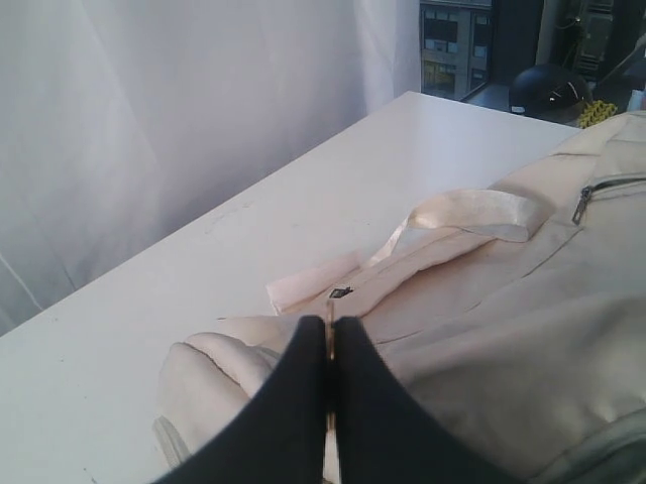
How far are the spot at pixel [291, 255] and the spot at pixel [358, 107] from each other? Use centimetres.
About 44.6 centimetres.
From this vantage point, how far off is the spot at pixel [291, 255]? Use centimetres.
About 59.2 centimetres.
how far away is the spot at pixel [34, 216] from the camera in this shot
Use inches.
About 22.6 inches.
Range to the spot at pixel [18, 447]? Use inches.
About 16.8 inches.
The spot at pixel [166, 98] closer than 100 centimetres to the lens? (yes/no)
Yes.
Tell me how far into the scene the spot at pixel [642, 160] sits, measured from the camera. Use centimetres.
About 35.0 centimetres.
